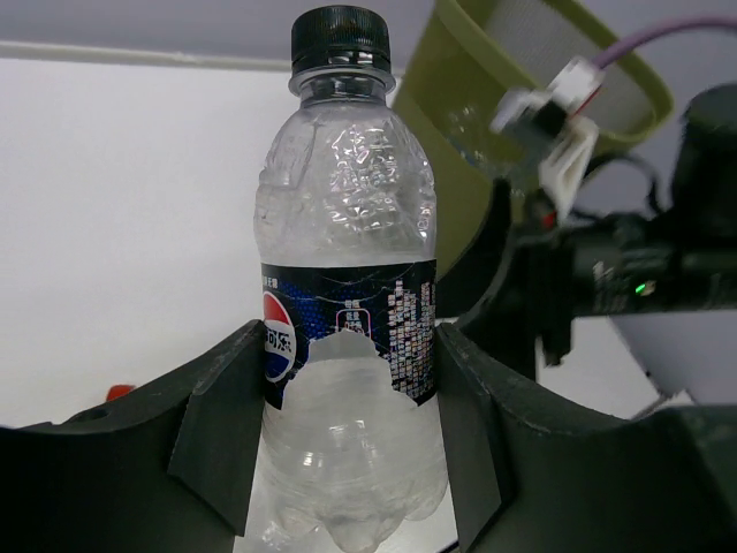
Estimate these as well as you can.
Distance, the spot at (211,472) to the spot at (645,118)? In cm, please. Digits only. 55.6
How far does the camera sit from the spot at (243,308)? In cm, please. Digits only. 49.7
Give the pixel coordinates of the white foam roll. not visible
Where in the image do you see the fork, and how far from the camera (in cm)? not visible
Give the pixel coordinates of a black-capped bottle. (344,196)
